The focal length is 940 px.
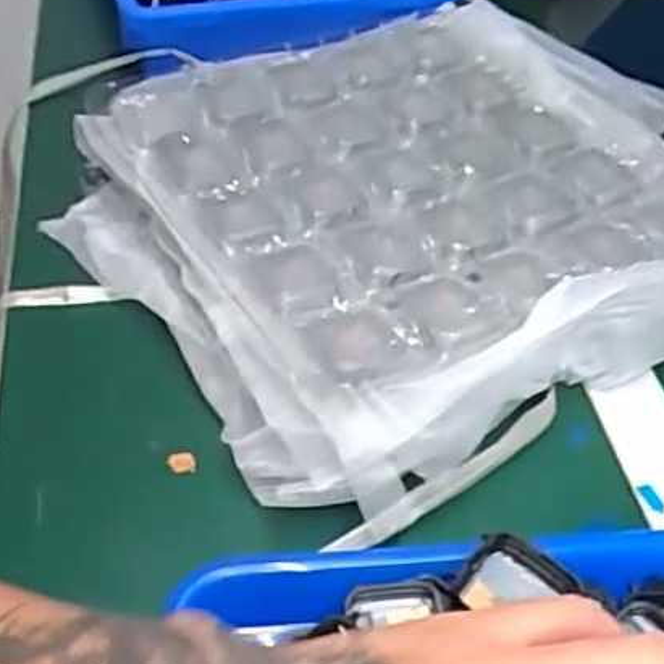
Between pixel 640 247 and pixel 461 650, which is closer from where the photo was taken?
pixel 461 650

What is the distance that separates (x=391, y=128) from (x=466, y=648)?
0.390m

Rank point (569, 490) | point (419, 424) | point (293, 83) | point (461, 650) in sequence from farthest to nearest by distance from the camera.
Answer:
point (293, 83)
point (569, 490)
point (419, 424)
point (461, 650)

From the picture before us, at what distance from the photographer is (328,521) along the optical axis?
0.417m

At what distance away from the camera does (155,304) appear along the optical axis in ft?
1.618

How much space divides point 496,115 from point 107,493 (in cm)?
33.2

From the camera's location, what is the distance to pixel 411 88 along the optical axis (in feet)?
1.955

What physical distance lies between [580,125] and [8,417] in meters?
0.372

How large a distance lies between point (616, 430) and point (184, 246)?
25.1 cm

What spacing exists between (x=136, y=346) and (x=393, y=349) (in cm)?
14.7

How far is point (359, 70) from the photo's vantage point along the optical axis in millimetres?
612

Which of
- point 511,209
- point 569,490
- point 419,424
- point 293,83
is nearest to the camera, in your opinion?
point 419,424

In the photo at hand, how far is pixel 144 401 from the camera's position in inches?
18.15

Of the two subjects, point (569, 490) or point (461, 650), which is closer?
point (461, 650)

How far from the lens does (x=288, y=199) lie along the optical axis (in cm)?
51.3

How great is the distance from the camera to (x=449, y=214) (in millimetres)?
507

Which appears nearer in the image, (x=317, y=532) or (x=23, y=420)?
(x=317, y=532)

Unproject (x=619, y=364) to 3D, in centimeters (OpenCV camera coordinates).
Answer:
(14.7, 1.7, 48.3)

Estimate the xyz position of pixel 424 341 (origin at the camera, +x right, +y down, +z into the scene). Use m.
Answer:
(0.041, 0.005, 0.425)

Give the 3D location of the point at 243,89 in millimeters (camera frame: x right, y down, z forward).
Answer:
(-54, -147, 578)

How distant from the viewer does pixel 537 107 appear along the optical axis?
0.596 metres

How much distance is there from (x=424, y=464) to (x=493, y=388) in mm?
45

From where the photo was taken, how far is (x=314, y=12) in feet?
2.244
